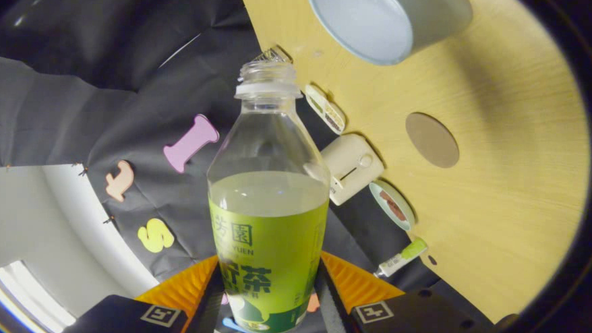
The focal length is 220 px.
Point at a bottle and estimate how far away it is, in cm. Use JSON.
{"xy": [269, 176], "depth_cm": 9.1}
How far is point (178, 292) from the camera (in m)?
0.084
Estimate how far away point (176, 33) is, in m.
0.712
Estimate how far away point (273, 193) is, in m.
0.089
